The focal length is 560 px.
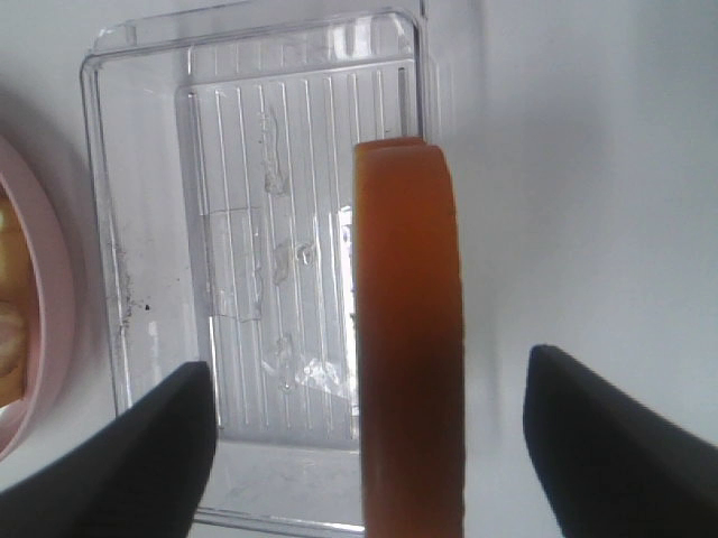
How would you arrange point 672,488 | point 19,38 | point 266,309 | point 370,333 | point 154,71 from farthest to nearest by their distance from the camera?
point 19,38 > point 266,309 > point 154,71 > point 370,333 > point 672,488

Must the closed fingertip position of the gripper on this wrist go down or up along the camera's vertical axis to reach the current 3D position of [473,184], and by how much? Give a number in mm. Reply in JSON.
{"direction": "up", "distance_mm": 57}

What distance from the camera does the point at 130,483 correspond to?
8.0cm

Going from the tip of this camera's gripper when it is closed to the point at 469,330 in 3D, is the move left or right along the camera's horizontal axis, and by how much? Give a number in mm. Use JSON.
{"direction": "right", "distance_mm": 47}

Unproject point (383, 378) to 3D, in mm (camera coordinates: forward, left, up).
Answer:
(103, -4, -24)

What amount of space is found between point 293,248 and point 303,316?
32mm

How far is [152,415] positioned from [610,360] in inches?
7.38

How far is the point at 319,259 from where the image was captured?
0.25 meters

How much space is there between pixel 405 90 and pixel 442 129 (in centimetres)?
2.3

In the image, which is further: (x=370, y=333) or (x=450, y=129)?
(x=450, y=129)

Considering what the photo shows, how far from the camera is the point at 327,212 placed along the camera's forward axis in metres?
0.25

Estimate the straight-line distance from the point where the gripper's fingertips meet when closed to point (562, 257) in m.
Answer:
0.13

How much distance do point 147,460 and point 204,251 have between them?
0.622 ft

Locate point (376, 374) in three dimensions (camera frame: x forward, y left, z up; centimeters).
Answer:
(10.4, -0.3, -2.4)

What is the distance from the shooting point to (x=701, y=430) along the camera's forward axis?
0.22 metres

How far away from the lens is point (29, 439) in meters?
0.32

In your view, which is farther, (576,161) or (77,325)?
(77,325)

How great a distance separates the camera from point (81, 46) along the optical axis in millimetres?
274

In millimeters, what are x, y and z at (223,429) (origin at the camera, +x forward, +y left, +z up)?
(278, 67, -90)

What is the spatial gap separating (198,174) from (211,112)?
0.096 feet

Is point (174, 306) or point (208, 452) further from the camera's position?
point (174, 306)

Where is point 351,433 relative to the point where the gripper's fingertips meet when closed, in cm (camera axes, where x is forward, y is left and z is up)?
(13.8, 0.4, -5.4)

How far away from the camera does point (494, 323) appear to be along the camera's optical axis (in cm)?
23.4

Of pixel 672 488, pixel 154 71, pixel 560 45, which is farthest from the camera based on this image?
pixel 154 71

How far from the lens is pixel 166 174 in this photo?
0.887 feet

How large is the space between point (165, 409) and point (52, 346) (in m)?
0.20

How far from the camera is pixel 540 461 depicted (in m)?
0.11
